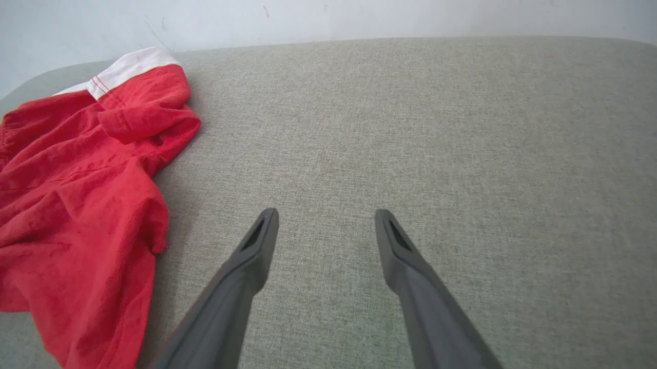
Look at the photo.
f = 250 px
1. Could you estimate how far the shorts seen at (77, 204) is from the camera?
188 mm.
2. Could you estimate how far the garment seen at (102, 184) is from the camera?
192 mm.
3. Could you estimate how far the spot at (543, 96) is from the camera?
219 mm.
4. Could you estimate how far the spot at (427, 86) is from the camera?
242 mm.
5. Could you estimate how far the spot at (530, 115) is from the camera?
208 mm.
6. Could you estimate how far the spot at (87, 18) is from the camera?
512 mm.
